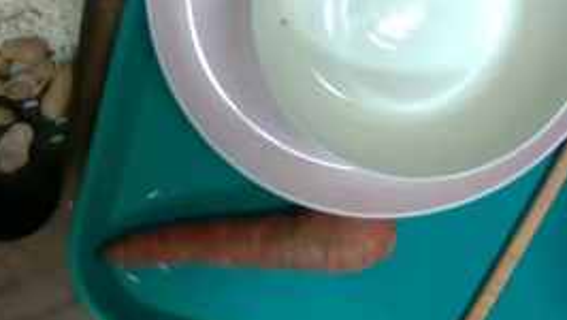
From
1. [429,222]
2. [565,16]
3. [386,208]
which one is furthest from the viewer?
[429,222]

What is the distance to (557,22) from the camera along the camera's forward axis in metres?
0.261

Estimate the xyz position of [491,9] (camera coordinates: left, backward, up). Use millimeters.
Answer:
(-83, -284, 61)

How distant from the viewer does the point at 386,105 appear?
0.963ft

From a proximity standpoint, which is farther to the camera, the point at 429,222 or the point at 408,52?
the point at 429,222

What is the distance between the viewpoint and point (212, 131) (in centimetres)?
27.6

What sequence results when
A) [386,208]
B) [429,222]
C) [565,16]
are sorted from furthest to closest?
[429,222] > [386,208] > [565,16]

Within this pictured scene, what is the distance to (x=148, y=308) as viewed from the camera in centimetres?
31.4

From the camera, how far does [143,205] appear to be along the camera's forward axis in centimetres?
30.2

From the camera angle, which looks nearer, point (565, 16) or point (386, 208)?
point (565, 16)

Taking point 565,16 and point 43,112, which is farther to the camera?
point 43,112

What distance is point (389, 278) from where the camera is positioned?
1.035 feet

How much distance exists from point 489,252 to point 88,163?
7.01 inches

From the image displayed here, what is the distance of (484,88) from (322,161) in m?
0.071

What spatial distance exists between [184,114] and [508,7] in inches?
5.46

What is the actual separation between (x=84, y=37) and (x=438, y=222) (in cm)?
17.2

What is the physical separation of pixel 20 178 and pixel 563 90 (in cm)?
22.1

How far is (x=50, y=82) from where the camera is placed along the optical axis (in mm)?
284

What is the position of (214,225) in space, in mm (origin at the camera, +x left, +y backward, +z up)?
(30, -293, -27)

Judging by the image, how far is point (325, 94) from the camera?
289mm

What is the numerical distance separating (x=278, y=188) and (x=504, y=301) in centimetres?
12.1

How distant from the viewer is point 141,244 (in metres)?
0.297

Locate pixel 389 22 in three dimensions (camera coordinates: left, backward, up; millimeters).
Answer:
(-42, -285, 56)
